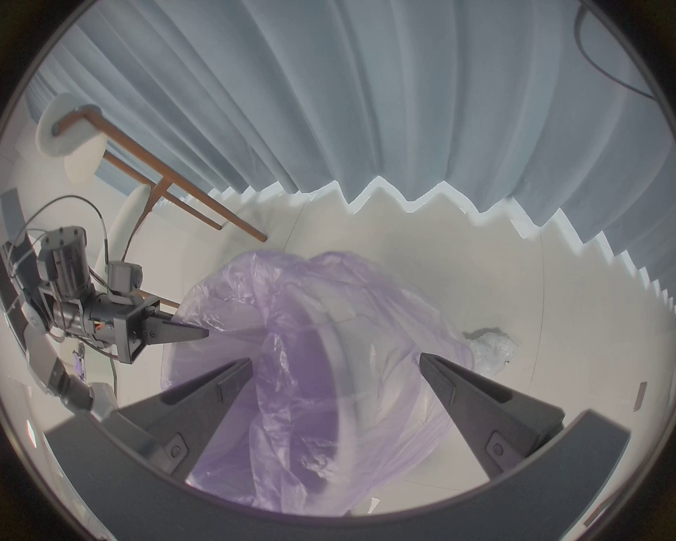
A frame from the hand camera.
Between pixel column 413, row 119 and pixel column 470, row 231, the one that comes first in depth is pixel column 413, row 119.
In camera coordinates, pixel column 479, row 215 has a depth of 0.434 m.
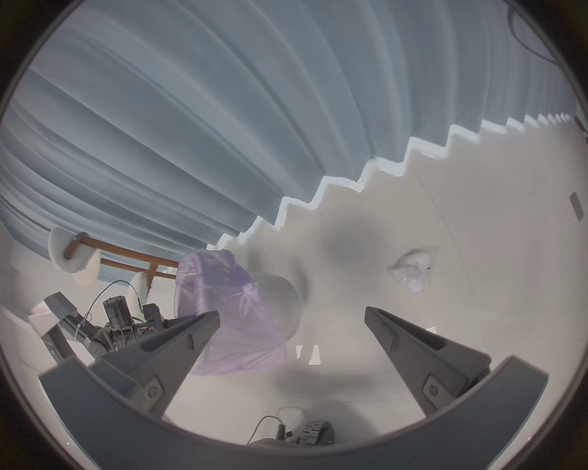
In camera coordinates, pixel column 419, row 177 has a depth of 0.452 m.
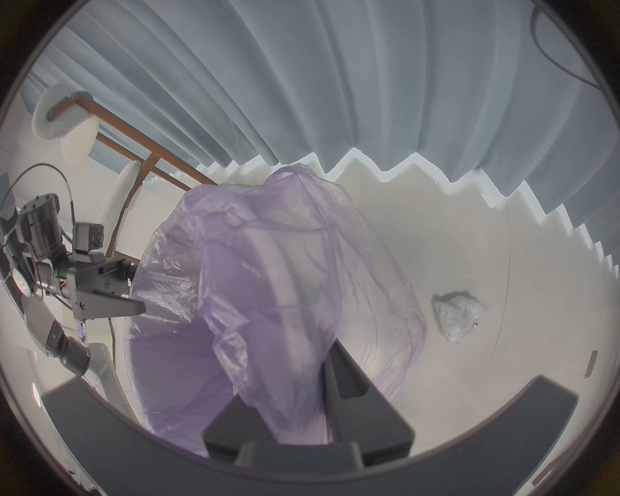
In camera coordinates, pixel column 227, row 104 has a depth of 0.358 m.
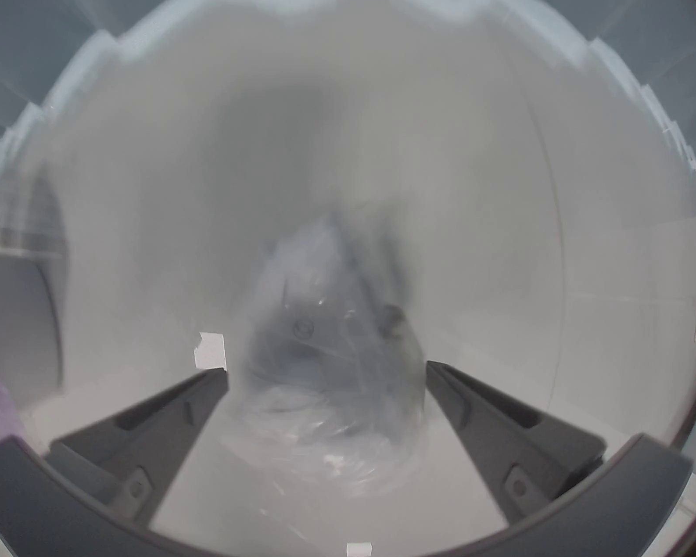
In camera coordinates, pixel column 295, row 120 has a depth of 0.137 m.
